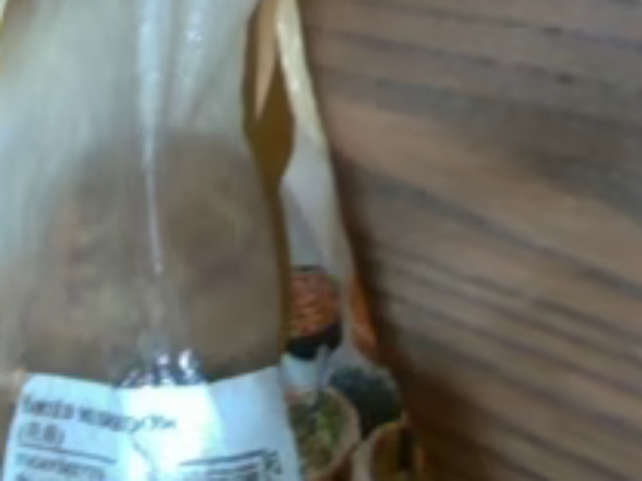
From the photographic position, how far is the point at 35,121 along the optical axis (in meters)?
0.162

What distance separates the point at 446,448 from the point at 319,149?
0.057 m

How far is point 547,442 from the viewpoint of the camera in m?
0.176

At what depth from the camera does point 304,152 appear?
16.7cm

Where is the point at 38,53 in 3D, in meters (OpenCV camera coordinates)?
(-0.048, -0.031, 0.163)

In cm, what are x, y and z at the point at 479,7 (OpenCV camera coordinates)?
(2.7, -4.1, 17.7)

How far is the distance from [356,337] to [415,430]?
0.029 metres

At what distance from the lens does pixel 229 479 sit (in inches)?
5.62

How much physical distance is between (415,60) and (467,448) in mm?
69

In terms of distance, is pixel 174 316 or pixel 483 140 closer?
pixel 174 316

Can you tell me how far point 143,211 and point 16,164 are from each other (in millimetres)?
31

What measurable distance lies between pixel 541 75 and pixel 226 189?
0.197 ft

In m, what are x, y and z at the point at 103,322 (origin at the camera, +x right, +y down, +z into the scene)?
(-0.033, 0.012, 0.148)

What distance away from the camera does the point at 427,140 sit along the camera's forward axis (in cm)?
18.0

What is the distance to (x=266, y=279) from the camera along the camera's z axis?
0.151 metres

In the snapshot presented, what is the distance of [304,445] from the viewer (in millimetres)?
146

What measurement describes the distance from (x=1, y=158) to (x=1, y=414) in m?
0.043

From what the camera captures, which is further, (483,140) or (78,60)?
(483,140)

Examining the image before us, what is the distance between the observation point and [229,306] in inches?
5.78

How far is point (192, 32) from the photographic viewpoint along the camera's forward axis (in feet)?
0.490
